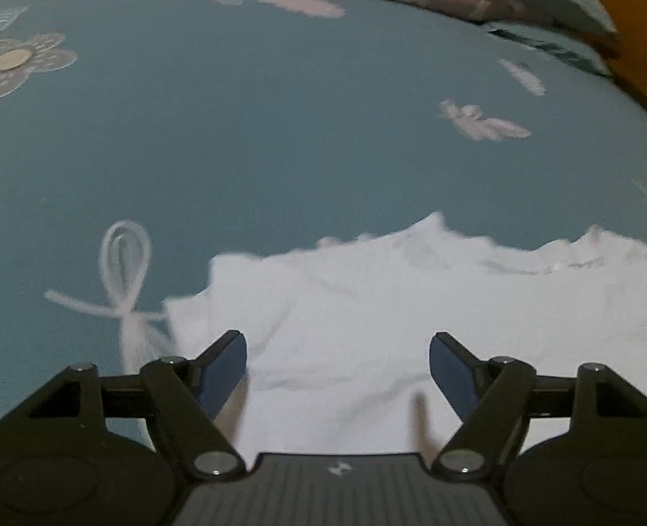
Prompt: What's the distance to the spot at pixel (365,274) from the camera position in m? Round it.
Response: The depth of the spot at pixel (365,274) is 0.24 m.

Prompt: closer to camera: the spot at pixel (210,329) or the spot at pixel (350,44)?
Response: Between the spot at pixel (210,329) and the spot at pixel (350,44), the one that comes first in depth is the spot at pixel (210,329).

Prompt: Quick one: depth of the spot at pixel (361,72) in m? Round it.
Response: The depth of the spot at pixel (361,72) is 0.44 m.

Prompt: checking depth order, the spot at pixel (373,193) or the spot at pixel (40,51) nearer the camera?
Response: The spot at pixel (373,193) and the spot at pixel (40,51) differ in depth, and the closer of them is the spot at pixel (373,193).

